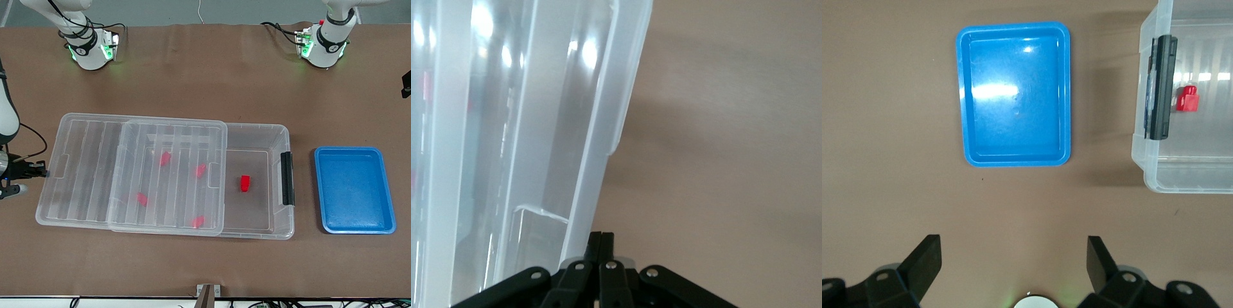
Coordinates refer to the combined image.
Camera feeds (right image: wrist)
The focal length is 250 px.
1. In the direction the gripper is pointing, how far off is the box at <1156, 179>? Give it in cm. No need to be exact. Reply in plain English.
30 cm forward.
2. Can you confirm the box at <1156, 179> lies to the right of the end effector?
Yes.
